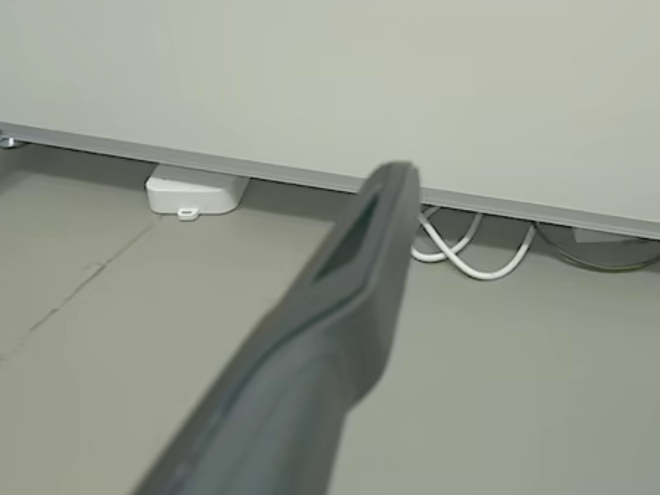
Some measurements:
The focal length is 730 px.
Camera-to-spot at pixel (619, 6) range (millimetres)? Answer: roughly 526 mm
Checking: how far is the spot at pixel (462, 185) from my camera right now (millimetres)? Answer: roughly 708 mm
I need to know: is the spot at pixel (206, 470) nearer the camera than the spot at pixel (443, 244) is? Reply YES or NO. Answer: YES
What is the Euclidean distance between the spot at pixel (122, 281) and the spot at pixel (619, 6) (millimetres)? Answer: roughly 545 mm
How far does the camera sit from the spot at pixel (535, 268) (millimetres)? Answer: roughly 730 mm
